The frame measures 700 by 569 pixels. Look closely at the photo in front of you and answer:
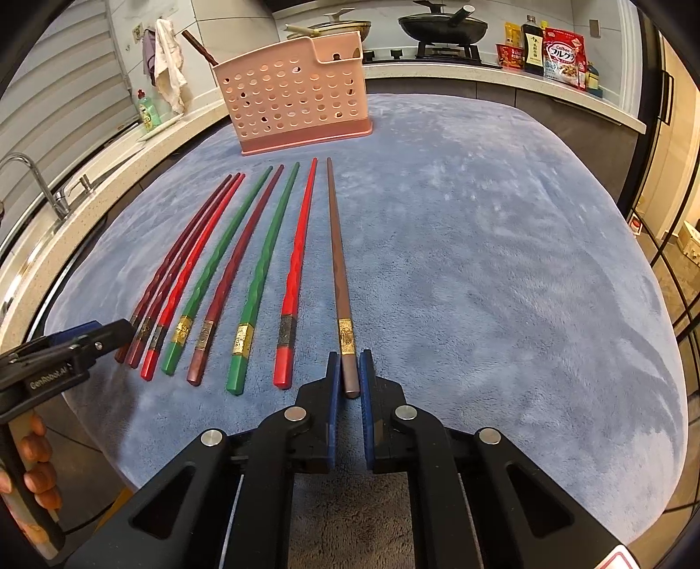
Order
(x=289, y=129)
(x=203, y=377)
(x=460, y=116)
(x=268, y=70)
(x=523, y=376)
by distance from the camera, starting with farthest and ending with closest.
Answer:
(x=460, y=116), (x=289, y=129), (x=268, y=70), (x=203, y=377), (x=523, y=376)

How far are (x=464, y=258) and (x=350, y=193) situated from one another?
0.111 metres

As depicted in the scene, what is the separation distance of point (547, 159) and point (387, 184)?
0.212m

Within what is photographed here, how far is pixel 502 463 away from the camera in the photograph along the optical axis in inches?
2.01

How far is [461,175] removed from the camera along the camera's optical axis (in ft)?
0.701

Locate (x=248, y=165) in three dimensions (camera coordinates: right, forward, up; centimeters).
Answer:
(-13.0, 29.5, 16.2)

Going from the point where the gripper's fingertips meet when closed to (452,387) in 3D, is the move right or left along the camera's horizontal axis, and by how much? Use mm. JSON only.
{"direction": "right", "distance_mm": 44}

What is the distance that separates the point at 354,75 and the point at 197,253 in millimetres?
259

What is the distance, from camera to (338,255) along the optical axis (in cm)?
16.9

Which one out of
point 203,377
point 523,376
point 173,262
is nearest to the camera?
point 523,376

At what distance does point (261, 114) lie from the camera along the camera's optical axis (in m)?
0.277

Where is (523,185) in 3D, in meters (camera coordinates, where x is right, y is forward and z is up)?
(0.156, 0.197, 0.099)

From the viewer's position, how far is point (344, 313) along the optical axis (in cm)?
14.1

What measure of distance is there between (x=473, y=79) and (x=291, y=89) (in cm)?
57.9

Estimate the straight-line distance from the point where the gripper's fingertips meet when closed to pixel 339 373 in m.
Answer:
0.022

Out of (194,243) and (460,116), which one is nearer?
(194,243)

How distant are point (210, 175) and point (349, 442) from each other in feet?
1.158

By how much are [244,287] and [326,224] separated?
0.242 feet

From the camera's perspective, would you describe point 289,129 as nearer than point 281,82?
No

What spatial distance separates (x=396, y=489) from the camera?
8.8 centimetres

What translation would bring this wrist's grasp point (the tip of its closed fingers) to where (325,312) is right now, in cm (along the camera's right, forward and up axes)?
(-1.5, 1.7, 2.7)

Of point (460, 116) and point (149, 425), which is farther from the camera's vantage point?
point (460, 116)

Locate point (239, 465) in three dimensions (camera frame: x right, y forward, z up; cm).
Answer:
(-3.1, 6.0, -4.8)

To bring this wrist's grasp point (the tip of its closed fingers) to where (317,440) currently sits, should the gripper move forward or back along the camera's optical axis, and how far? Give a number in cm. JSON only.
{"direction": "back", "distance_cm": 6.3}

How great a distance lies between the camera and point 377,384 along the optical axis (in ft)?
0.302

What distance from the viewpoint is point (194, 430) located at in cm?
11.1

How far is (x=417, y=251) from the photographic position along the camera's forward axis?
0.536ft
